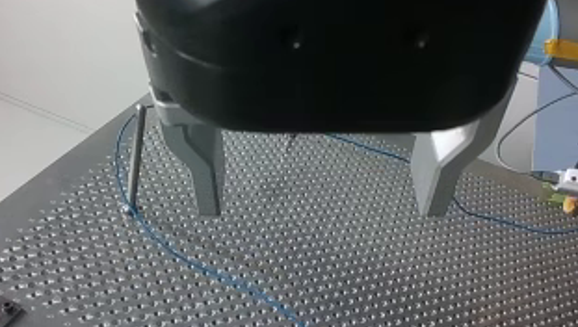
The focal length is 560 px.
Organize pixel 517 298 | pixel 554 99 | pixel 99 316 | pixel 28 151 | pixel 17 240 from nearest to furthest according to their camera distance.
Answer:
pixel 99 316
pixel 17 240
pixel 517 298
pixel 554 99
pixel 28 151

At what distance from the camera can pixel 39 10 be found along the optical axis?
1755 mm

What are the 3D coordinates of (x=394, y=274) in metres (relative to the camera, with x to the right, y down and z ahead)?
(0.139, 0.145, 0.742)

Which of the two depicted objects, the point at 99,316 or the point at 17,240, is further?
the point at 17,240

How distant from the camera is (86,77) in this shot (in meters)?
1.819

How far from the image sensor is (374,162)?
95.9 centimetres

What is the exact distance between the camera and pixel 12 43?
1.851 meters

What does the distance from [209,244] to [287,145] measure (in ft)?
0.932

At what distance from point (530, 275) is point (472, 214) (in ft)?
0.430

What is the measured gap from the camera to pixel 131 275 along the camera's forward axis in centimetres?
63.2

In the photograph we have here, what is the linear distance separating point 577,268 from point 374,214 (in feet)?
1.034

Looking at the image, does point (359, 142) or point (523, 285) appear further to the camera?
point (359, 142)

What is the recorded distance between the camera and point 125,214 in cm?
71.0

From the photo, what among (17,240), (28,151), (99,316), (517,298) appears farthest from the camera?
(28,151)

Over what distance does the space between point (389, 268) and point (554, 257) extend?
11.45 inches

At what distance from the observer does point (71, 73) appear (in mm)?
1832

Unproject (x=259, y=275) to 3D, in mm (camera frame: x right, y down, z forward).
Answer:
(-36, 136, 680)

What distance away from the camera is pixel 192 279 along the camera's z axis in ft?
2.136

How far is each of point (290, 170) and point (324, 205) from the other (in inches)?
3.49

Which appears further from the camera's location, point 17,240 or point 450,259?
point 450,259

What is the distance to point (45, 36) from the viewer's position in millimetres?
1795

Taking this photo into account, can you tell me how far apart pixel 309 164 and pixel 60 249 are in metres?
0.407

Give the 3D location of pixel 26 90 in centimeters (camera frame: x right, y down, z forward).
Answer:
(-89.5, -25.1, 192.8)
